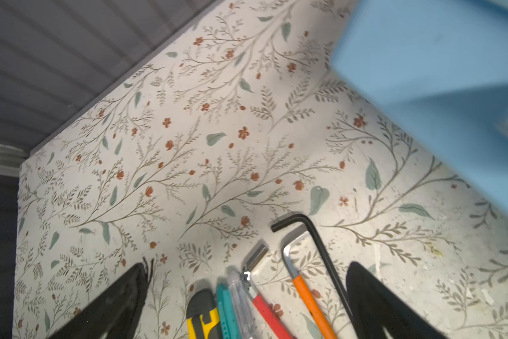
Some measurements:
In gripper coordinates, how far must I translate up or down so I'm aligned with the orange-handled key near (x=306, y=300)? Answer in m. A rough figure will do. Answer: 0.12 down
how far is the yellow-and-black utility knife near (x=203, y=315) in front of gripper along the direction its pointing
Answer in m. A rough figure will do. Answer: 0.07
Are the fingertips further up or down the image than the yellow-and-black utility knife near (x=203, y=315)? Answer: Up.
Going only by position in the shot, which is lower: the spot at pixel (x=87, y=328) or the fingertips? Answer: The spot at pixel (x=87, y=328).
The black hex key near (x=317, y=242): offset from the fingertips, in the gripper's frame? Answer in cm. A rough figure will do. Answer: 8 right / 8 down / 9 forward
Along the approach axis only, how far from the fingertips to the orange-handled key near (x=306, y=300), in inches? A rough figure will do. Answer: 2
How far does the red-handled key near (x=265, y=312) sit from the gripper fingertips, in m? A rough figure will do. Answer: 0.16
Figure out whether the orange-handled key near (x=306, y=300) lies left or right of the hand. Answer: right
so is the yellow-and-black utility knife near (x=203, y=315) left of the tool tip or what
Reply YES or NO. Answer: YES.
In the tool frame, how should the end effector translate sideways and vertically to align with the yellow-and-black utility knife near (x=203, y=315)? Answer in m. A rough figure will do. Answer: 0.05 left / 0.16 down
